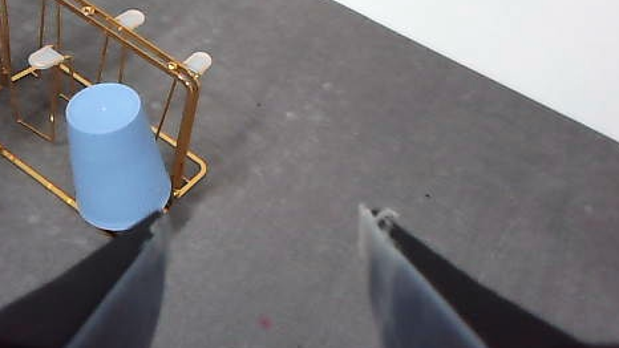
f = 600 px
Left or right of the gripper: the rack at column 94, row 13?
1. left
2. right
1.
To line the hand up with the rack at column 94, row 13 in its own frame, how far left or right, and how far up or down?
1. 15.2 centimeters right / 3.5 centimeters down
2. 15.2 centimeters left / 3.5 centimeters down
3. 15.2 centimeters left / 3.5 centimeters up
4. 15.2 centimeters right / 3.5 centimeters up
2.
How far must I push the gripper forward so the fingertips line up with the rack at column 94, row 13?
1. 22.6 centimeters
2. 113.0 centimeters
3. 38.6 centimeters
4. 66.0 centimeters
3.
